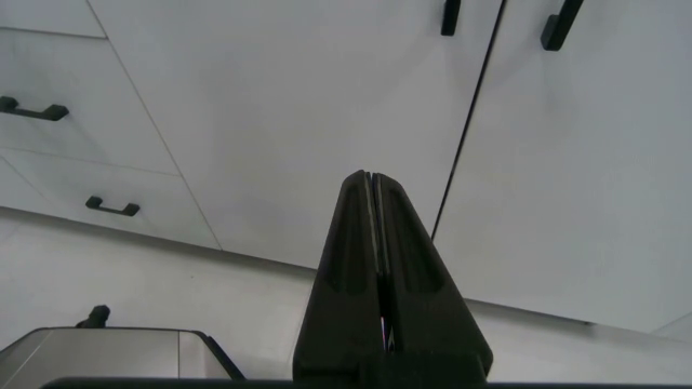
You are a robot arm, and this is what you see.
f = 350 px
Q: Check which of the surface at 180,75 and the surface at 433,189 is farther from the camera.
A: surface at 433,189
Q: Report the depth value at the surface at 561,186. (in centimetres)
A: 44.9
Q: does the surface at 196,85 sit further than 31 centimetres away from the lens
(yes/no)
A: Yes.
